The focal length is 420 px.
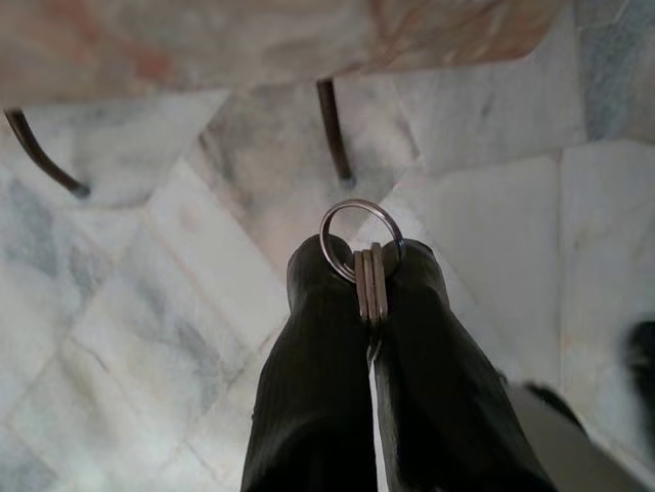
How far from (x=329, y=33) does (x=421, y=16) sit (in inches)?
2.78

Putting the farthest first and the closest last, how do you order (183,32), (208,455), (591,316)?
(208,455)
(591,316)
(183,32)

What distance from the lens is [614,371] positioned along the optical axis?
0.578m

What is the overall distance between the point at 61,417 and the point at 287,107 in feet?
2.127

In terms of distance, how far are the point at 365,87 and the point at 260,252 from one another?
0.310m

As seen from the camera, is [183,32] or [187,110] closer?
[183,32]

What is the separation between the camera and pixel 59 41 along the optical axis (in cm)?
34.7

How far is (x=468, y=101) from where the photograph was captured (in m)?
0.632

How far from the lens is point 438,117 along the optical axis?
0.634m

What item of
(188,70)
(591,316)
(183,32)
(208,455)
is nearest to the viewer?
(183,32)

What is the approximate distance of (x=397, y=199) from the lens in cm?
63.1

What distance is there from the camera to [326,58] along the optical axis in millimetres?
356

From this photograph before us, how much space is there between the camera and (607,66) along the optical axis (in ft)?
2.002

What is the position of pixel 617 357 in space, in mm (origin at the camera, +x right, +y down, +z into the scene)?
(405, 162, 579)

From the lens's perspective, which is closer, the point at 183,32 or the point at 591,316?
the point at 183,32

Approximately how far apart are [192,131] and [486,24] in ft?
1.693

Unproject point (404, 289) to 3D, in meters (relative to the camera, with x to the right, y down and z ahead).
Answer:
(0.013, 0.009, 0.075)

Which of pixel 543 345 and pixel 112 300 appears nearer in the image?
pixel 543 345

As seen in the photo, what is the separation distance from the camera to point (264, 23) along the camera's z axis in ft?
1.033

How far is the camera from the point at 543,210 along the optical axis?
60.7cm

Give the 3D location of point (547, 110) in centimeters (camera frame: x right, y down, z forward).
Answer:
(32.4, -19.7, 61.6)

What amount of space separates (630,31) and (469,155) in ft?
0.967

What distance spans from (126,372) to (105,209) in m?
0.277
